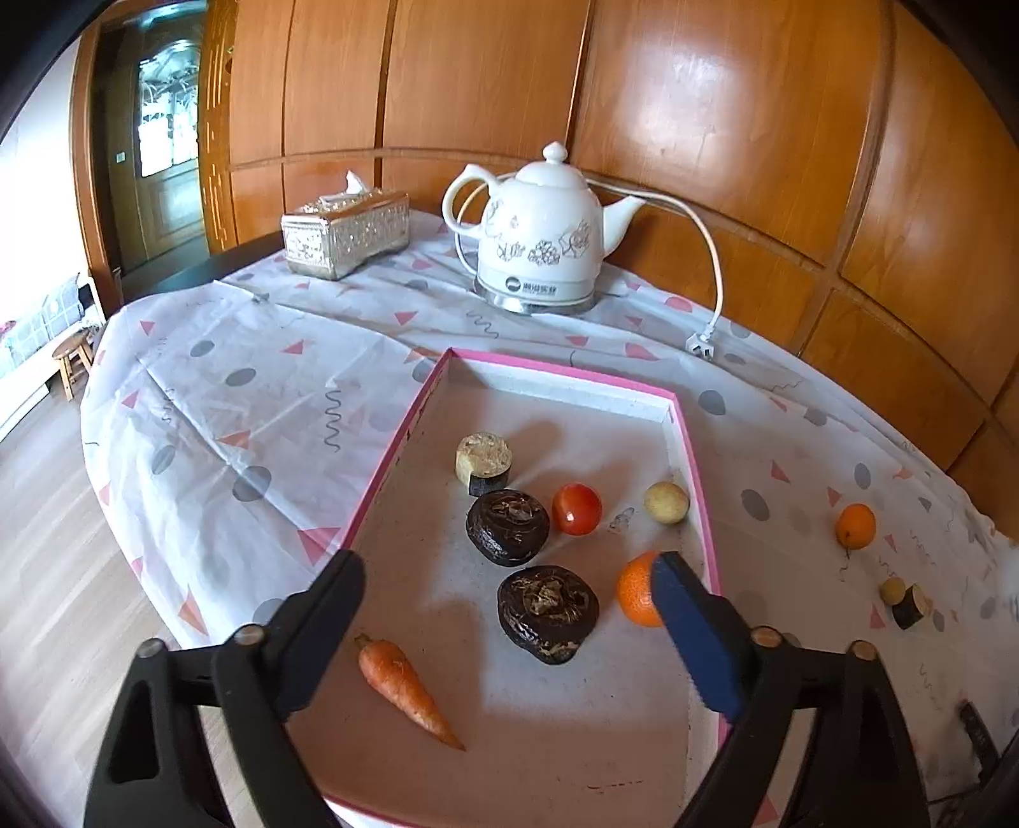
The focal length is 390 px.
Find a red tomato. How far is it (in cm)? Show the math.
Location: (577, 508)
Endpoints: (577, 483), (577, 536)
Span in pixels = 536 - 483 = 53 px
True span: about 2.9 cm
Distance = focal length * true span / span in pixels = 390 * 2.9 / 53 = 21.3 cm
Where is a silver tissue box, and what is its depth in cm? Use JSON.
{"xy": [344, 234], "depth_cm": 42.7}
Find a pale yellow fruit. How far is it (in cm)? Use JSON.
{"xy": [666, 502], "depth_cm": 22.0}
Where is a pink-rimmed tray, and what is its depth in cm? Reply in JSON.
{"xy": [561, 371], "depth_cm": 29.4}
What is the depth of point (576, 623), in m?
0.158
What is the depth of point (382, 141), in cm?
53.3
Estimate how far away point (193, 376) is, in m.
0.287
